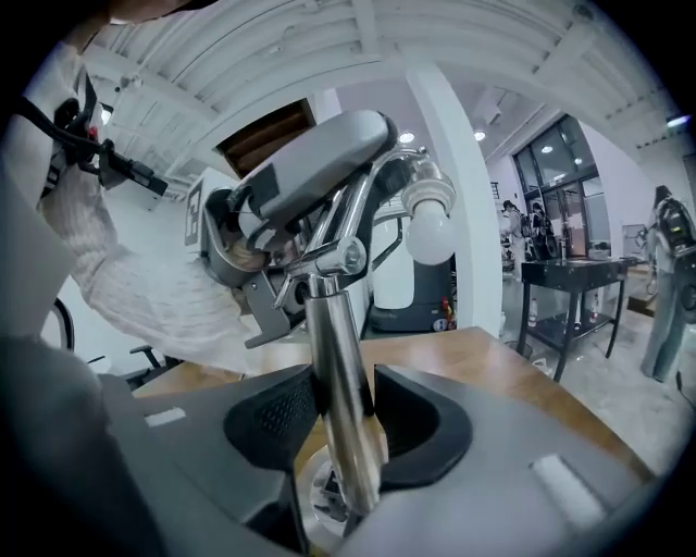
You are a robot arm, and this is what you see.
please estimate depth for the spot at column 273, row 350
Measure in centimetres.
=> 47.4 cm from the camera.
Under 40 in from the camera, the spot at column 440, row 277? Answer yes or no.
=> No.
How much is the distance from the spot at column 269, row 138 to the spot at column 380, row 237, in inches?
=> Looks like 67.9 in.
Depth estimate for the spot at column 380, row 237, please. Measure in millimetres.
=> Maybe 1324 mm.
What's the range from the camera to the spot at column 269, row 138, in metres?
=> Approximately 1.413 m.
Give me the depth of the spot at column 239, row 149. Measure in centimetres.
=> Depth: 142.5 cm.
